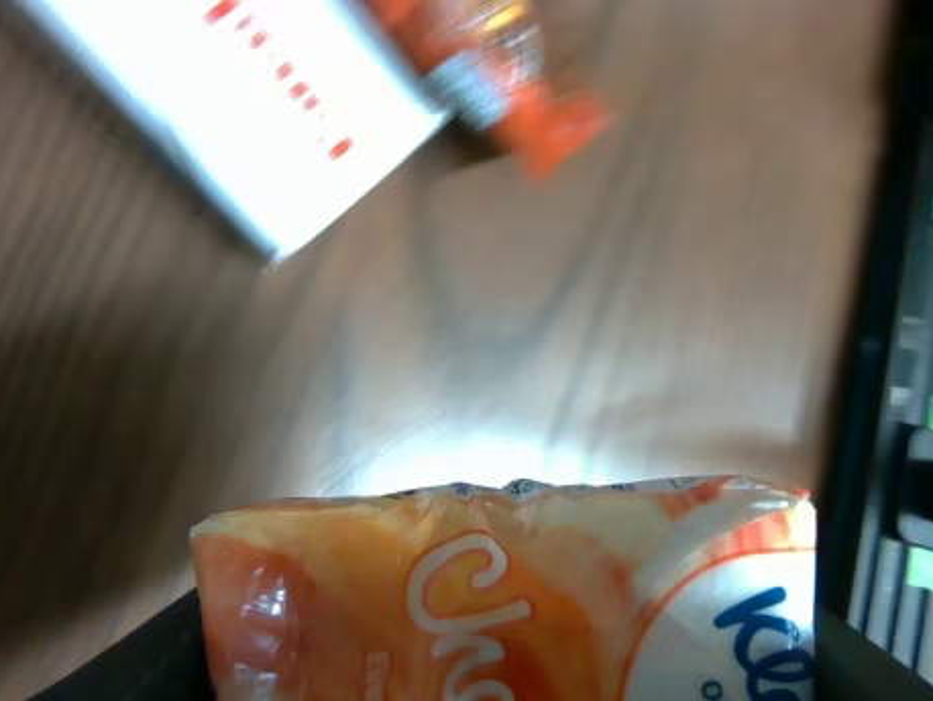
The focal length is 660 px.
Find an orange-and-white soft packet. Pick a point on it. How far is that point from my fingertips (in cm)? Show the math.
Where the fingertips would meet: at (509, 601), depth ≈ 9.5 cm
Orange-and-white soft packet: at (526, 608), depth ≈ 7.3 cm
Forward = object depth - fingertip depth = 7.3 - 9.5 = -2.2 cm
Right of the fingertips ≈ 0.2 cm
Down from the fingertips ≈ -0.7 cm
Distance = √(forward² + right² + down²) = √((-2.2)² + 0.2² + (-0.7)²) = 2.3 cm
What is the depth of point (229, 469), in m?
0.154
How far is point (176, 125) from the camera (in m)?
0.127
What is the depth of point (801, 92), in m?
0.260
